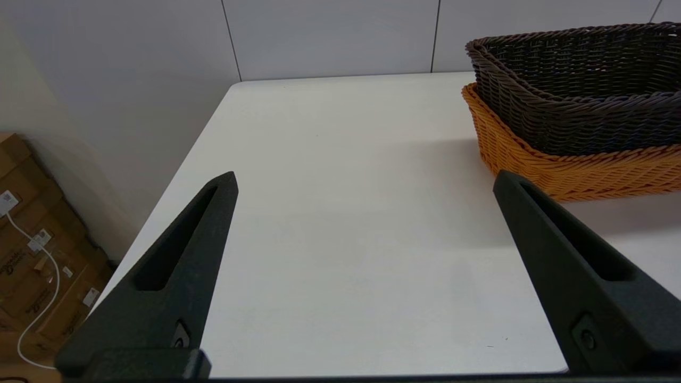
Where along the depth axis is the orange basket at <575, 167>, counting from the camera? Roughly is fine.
Roughly 32 centimetres from the viewpoint.

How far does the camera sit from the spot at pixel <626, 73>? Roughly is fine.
Depth: 47 centimetres.

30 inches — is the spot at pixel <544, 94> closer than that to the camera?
Yes

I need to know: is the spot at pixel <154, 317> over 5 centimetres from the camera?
Yes

